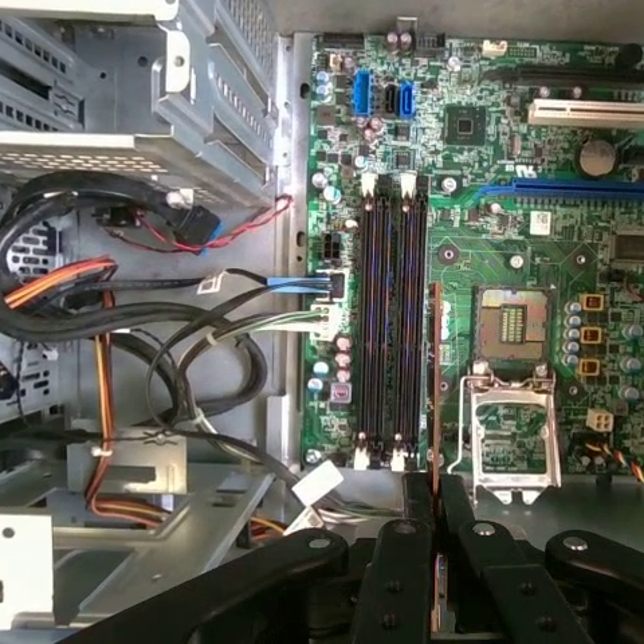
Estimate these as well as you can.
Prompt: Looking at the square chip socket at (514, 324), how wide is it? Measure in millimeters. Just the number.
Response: 41

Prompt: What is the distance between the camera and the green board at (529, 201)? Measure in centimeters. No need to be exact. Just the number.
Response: 30

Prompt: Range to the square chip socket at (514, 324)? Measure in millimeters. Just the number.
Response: 302

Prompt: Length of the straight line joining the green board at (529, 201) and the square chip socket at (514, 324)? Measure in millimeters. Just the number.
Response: 69

